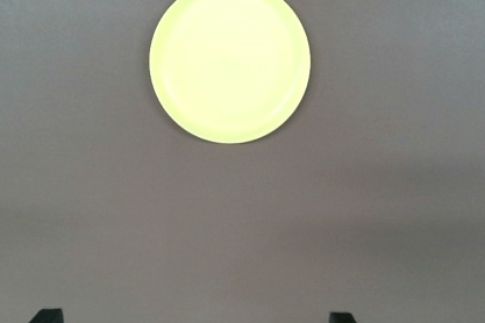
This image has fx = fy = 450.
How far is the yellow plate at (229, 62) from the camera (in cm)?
51.8
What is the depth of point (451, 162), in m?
0.553
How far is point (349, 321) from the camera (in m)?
0.136
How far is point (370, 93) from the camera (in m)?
0.536
